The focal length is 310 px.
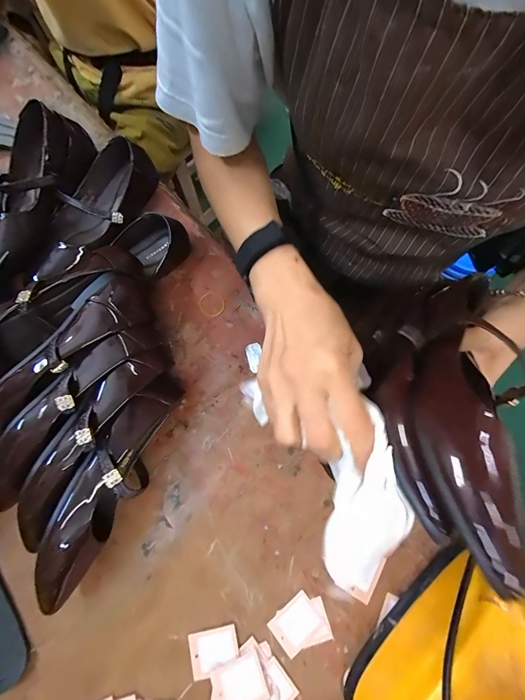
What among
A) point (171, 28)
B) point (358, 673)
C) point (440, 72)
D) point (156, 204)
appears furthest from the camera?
point (156, 204)

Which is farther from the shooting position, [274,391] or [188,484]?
[188,484]

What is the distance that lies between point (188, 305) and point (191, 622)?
36.7 cm

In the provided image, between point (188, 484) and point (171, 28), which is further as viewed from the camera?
point (188, 484)

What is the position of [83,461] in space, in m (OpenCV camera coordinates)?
(-0.178, 0.111, 0.307)

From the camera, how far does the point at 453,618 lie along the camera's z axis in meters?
0.27

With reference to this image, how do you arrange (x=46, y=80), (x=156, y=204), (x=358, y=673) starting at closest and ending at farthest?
(x=358, y=673), (x=156, y=204), (x=46, y=80)

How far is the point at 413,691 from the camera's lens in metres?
0.25

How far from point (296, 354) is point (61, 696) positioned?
1.410 ft

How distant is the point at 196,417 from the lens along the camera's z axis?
1.263 feet

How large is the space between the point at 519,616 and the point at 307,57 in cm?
46.0

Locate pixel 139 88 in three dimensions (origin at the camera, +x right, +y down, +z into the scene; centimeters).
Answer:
(-24.0, -51.2, 60.3)

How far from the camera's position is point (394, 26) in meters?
0.14

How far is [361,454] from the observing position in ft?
0.65

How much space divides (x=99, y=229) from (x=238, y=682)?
574mm

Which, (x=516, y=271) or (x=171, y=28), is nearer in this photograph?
(x=171, y=28)

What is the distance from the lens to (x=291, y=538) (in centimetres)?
34.4

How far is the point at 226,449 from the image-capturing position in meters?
0.37

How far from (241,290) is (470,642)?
16.44 inches

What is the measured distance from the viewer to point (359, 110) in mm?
182

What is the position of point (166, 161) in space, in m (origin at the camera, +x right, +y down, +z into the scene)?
(-0.205, -0.401, 0.654)

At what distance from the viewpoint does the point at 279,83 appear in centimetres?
24.2

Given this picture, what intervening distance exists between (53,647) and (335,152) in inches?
21.34
